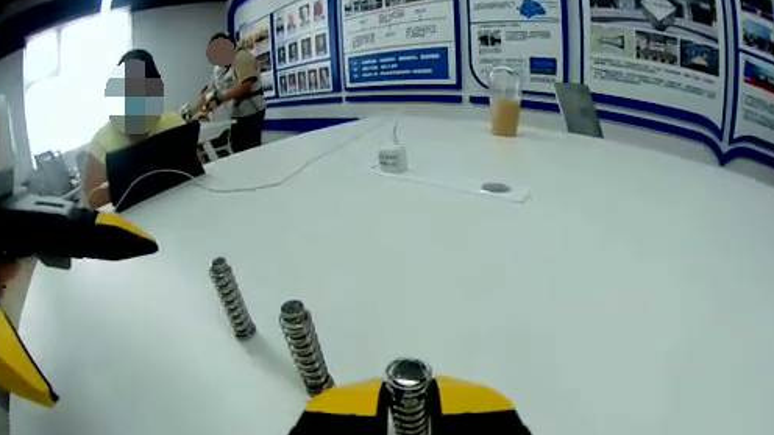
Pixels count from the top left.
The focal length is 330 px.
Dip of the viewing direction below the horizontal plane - 24°
